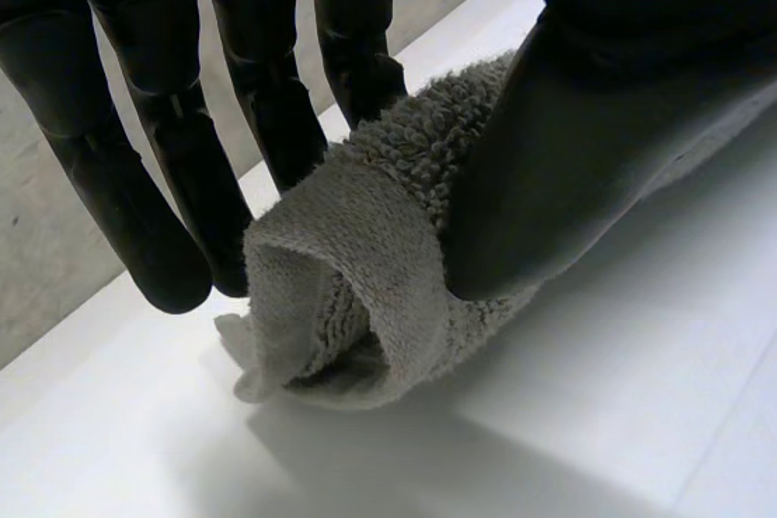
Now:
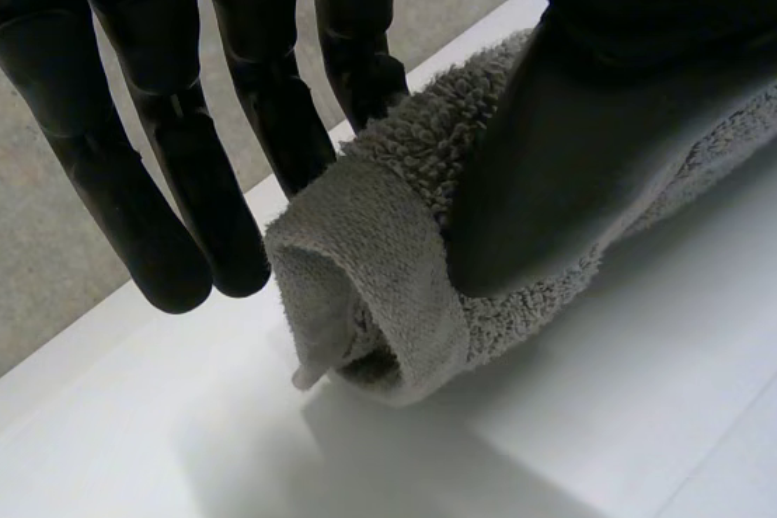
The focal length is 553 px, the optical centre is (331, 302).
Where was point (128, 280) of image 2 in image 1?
[12, 359]
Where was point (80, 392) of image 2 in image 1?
out of view
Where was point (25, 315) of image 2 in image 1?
out of view
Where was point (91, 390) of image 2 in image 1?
out of view
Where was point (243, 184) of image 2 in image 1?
hidden
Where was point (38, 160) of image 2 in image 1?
out of view
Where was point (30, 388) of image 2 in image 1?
out of view
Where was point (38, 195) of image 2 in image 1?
out of view
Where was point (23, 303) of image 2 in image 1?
out of view
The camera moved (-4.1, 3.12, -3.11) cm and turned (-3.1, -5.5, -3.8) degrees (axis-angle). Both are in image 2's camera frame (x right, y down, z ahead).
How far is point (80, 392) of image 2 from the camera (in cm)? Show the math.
In image 1: out of view, so can't triangulate
Estimated depth ≈ 41.8 cm
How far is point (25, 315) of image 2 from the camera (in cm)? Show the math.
In image 1: out of view, so can't triangulate
Estimated depth ≈ 55.4 cm
